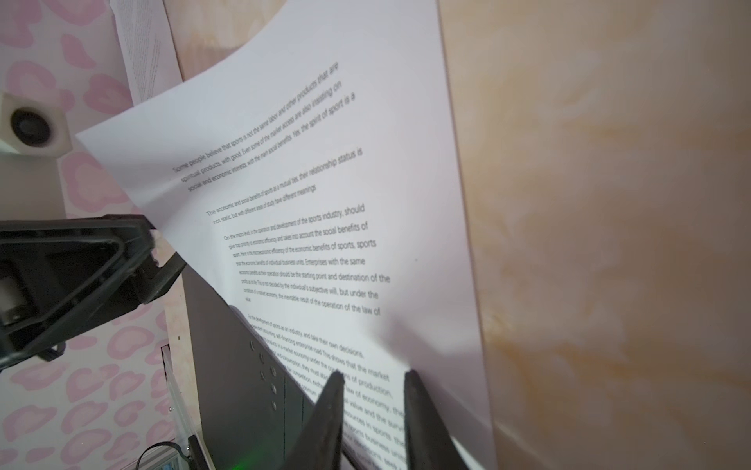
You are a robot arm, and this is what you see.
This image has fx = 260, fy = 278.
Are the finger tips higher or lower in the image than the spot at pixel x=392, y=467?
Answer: In the image, the finger tips appear higher than the spot at pixel x=392, y=467.
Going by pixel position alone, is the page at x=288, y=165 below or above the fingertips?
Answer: In the camera image, the page at x=288, y=165 is above the fingertips.
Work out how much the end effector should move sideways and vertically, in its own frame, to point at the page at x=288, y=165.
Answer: Shift 3.9 cm left and 6.0 cm up.
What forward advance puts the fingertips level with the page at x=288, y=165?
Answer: Approx. 6.4 cm.
